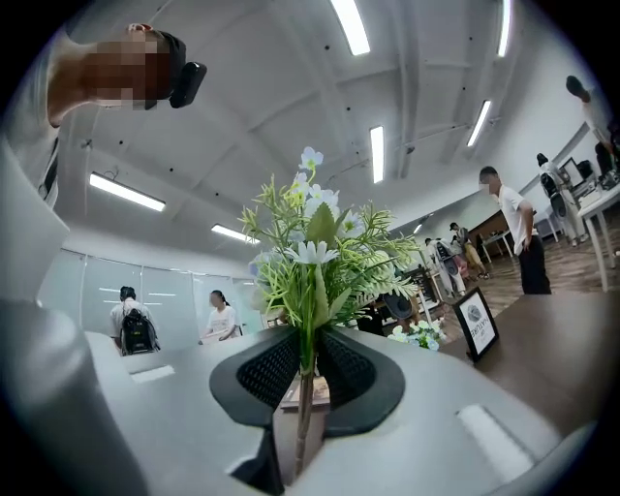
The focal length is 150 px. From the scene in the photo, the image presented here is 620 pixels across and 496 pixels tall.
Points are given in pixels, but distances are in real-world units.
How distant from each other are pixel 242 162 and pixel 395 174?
12.243 feet

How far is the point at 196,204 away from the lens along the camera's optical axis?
8.670 ft

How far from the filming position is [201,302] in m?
2.727

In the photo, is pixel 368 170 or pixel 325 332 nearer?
pixel 325 332

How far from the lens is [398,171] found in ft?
10.600

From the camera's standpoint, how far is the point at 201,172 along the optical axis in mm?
2156

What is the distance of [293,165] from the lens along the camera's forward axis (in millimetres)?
2739

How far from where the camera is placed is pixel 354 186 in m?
3.620

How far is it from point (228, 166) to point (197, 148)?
0.635 metres

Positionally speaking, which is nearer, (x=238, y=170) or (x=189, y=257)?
(x=238, y=170)

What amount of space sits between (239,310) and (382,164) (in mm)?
4575

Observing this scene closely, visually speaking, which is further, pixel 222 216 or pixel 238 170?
pixel 222 216

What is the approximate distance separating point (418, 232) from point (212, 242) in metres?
6.242

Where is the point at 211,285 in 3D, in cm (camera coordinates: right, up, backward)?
(-240.2, -82.4, -314.0)

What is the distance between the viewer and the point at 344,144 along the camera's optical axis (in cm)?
250.8

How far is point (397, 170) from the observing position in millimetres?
3203

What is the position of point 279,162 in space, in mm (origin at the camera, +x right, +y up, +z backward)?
(-593, 1740, -2555)

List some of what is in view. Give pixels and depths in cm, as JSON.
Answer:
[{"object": "flowers", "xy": [316, 257], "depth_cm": 10.9}]
